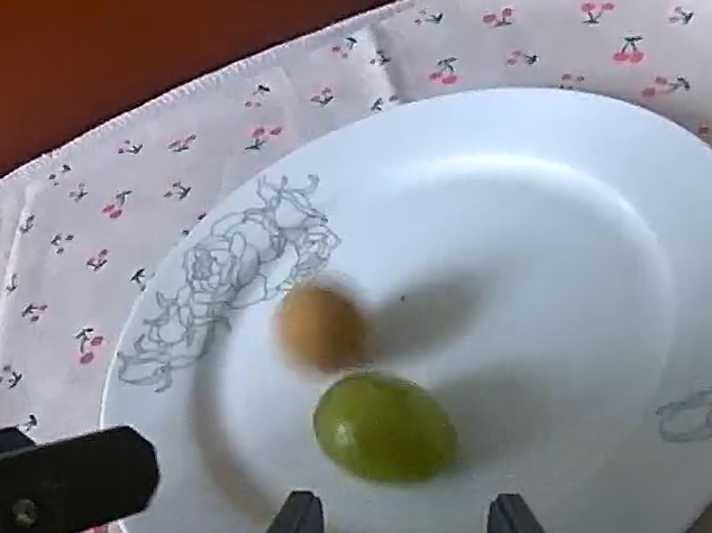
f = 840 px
Q: If the image were flipped top to bottom before planning, on which side, left or right, would the white plate at 576,189 appear?
A: right
Q: If this photo were flipped left-to-right, on which side would the white plate at 576,189 appear, right or left?
A: left
Q: Rejecting the object shown higher in the frame, which of the green fruit at 384,426 or the tan round fruit at 318,324 would be chosen?
A: the green fruit
